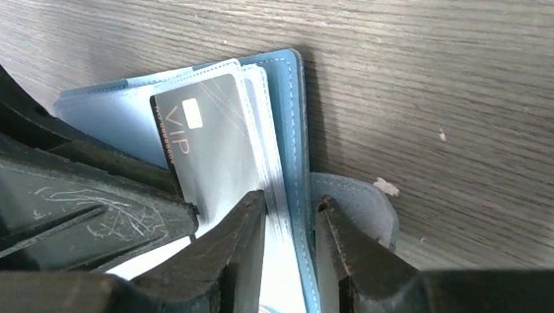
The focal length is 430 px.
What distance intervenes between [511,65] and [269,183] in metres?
0.082

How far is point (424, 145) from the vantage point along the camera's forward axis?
119mm

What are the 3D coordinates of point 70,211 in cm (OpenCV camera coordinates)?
(-7.9, 2.1, 16.7)

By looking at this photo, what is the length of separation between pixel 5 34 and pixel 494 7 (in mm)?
311

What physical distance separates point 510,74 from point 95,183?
0.465ft

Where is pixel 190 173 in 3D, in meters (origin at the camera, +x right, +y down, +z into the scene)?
(-0.034, 0.007, 0.173)

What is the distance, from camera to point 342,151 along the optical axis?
0.139 metres

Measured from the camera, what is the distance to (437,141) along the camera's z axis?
0.117 m

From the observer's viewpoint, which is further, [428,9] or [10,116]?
[10,116]

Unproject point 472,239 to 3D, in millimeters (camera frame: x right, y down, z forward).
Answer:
(56, 24, 118)

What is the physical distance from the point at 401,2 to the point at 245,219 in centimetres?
7.2

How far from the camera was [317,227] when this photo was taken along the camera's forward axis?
0.405 feet

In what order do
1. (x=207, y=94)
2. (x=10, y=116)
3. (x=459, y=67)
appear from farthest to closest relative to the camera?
(x=10, y=116) → (x=207, y=94) → (x=459, y=67)

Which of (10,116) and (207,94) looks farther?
(10,116)

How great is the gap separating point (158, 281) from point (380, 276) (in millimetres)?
40

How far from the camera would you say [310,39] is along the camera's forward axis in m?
0.135

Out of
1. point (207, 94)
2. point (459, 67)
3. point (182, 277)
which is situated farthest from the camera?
point (207, 94)

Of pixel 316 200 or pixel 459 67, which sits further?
pixel 316 200

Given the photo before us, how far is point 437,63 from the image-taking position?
0.111 m

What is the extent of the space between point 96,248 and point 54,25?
143mm

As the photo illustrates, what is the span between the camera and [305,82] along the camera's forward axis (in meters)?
0.141

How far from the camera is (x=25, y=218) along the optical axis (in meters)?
0.168

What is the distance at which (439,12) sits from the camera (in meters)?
0.106
